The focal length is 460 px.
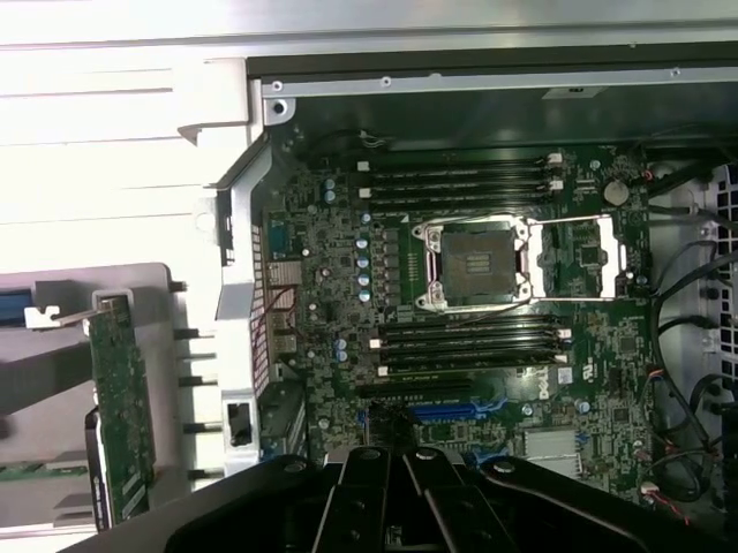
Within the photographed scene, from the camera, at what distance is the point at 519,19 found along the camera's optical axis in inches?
14.53

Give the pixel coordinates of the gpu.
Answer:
(121,403)

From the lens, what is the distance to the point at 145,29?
36.7cm

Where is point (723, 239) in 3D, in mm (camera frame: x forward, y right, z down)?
(364, 289, -35)

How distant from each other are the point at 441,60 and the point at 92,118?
12.10 inches

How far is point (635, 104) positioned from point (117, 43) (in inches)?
15.29

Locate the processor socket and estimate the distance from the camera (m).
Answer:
(475, 262), 0.359 m

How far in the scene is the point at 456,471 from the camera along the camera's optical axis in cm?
10.2

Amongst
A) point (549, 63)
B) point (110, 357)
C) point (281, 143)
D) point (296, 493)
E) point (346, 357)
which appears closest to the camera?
point (296, 493)

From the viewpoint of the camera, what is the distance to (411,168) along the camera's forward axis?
0.35 meters

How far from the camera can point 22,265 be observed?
371mm

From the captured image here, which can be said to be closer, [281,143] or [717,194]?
[281,143]

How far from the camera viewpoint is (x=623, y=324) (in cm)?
36.6

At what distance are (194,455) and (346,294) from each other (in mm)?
189

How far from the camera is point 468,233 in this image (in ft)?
1.17

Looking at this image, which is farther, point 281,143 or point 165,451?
point 165,451

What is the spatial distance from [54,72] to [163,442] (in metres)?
0.32

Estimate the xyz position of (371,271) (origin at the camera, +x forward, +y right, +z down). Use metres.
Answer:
(0.358, 0.003, -0.008)

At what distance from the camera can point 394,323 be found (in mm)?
358
